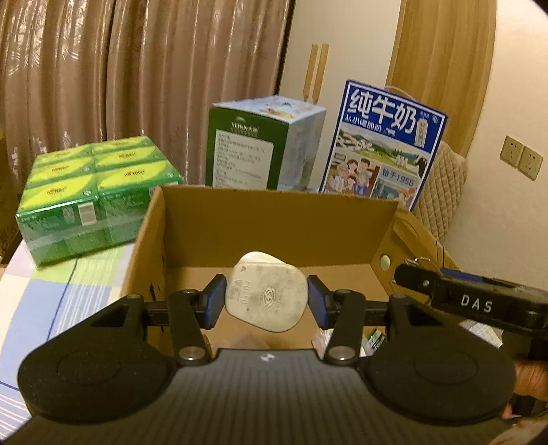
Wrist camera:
<question>Camera distance of pixel (80, 82)?</question>
<answer>887 mm.</answer>
<question>Camera distance of pixel (373, 249)?</question>
<answer>390 mm.</answer>
<question>Camera distance of pixel (95, 97)?</question>
<answer>959 mm.</answer>
